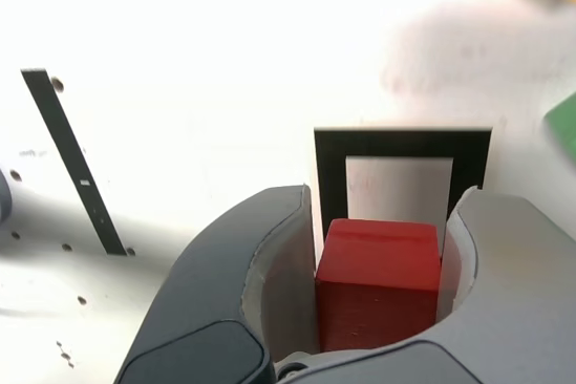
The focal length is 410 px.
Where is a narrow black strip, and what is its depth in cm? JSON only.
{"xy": [37, 80], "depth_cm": 26.3}
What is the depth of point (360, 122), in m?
0.23
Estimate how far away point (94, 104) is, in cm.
26.4
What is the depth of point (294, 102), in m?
0.23
